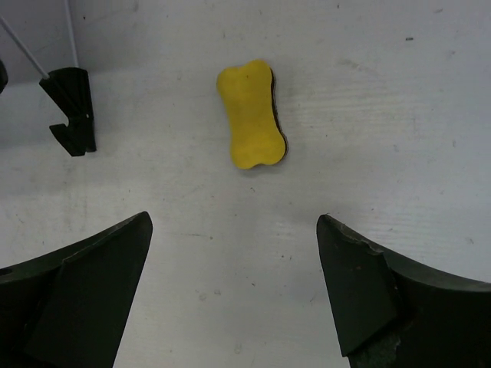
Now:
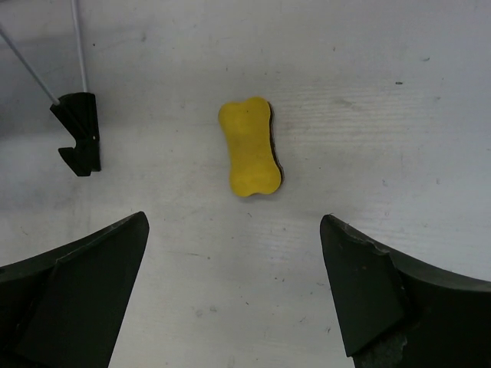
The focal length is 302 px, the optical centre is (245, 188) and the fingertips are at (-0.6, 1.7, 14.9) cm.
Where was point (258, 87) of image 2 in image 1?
[259, 52]
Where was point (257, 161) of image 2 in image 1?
[259, 130]
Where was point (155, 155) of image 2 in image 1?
[152, 131]
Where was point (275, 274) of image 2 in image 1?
[282, 252]
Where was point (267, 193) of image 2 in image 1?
[270, 164]
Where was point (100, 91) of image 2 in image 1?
[93, 66]
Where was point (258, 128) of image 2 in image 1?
[259, 94]
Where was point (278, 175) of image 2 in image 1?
[281, 145]
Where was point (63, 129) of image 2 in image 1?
[55, 109]
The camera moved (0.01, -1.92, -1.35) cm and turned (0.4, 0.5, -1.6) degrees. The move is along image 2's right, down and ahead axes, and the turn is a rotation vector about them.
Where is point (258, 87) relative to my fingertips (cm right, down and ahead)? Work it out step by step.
Same point in image 1: (259, 52)
Lens distortion: small
With the camera's turn undone = (259, 52) rotated by (-0.4, -0.5, 1.6) degrees = (260, 55)
Shift in y = 55 - 87 = -32 px
Pixels from centre = 55 - 188 = -133 px
Depth = (focal length * move down - pixels from centre * move ahead) / shift = (302 * (-1.92) - (-133) * (-1.35)) / (-32) = (-579.84 - 179.55) / (-32) = -759.39 / (-32) = 23.7 cm
Right of the camera = (x - centre x) * depth / focal length = (258 - 245) * 23.7 / 302 = 1.0 cm
Down from the camera = (y - centre y) * depth / focal length = (87 - 188) * 23.7 / 302 = -7.9 cm
Offset = (right, down, depth) - fingertips = (1.0, -7.9, 23.7) - (-0.6, 1.7, 14.9) = (1.6, -9.6, 8.8) cm
If I closed now, would that point be between the fingertips? no
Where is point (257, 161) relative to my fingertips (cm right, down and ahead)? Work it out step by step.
Same point in image 1: (259, 130)
Lens distortion: small
With the camera's turn undone = (259, 130) rotated by (-0.4, -0.5, 1.6) degrees = (258, 133)
Shift in y = 133 - 161 = -28 px
Pixels from centre = 133 - 188 = -55 px
Depth = (focal length * move down - pixels from centre * move ahead) / shift = (302 * (-1.92) - (-55) * (-1.35)) / (-28) = (-579.84 - 74.25) / (-28) = -654.09 / (-28) = 23.4 cm
Right of the camera = (x - centre x) * depth / focal length = (257 - 245) * 23.4 / 302 = 0.9 cm
Down from the camera = (y - centre y) * depth / focal length = (161 - 188) * 23.4 / 302 = -2.1 cm
Offset = (right, down, depth) - fingertips = (0.9, -2.1, 23.4) - (-0.6, 1.7, 14.9) = (1.5, -3.8, 8.5) cm
If I closed now, would that point be between the fingertips? no
